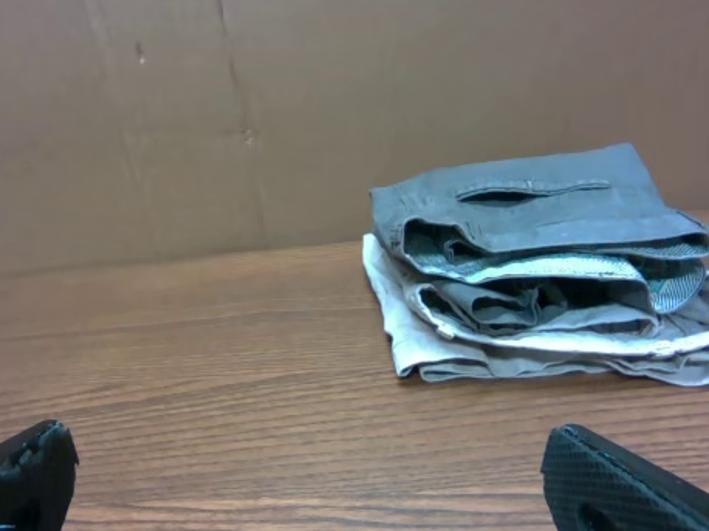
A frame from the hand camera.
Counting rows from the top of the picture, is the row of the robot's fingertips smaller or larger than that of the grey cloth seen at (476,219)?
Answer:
Larger.
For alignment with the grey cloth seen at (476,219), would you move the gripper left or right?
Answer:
Right.
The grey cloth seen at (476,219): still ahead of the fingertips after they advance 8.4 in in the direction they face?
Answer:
Yes.
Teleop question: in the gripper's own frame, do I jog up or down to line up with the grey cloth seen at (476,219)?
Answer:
Down.
